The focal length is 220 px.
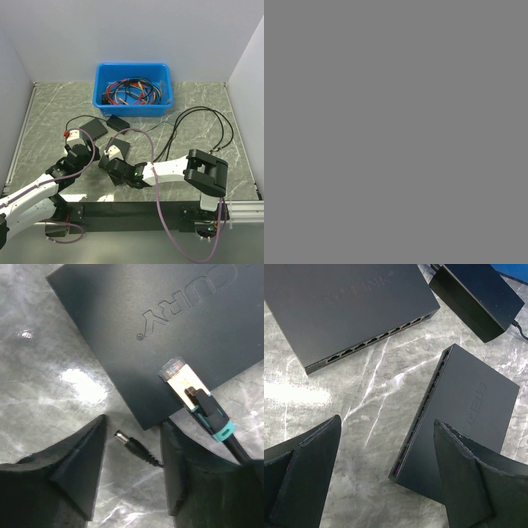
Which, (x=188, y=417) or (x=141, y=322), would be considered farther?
(x=188, y=417)

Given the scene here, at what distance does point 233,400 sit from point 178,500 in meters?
0.088

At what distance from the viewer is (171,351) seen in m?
0.119

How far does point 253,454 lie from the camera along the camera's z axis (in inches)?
5.87

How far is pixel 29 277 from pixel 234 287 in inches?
4.89

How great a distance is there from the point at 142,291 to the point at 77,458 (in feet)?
0.289

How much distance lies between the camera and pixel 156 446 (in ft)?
0.505

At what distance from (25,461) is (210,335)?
10.3 centimetres

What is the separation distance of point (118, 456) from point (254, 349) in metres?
0.108

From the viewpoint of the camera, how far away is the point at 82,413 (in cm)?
15.4

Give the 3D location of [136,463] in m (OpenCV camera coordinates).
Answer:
(0.003, 0.047, 0.157)

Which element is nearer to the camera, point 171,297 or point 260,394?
point 171,297

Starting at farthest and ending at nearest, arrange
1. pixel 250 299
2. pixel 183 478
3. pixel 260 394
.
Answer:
pixel 260 394
pixel 250 299
pixel 183 478

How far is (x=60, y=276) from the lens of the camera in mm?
118

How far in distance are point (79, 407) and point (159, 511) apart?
0.094 metres

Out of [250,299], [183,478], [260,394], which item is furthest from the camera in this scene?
[260,394]

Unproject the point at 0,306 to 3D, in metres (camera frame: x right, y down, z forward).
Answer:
(-0.086, -0.059, 0.148)

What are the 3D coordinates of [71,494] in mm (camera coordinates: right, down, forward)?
(-22, 36, 84)

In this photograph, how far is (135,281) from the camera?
11.5 centimetres

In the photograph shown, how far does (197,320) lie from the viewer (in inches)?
4.56

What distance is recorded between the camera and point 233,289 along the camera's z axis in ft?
0.368

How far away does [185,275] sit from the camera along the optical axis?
0.113m

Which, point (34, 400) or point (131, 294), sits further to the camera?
point (34, 400)
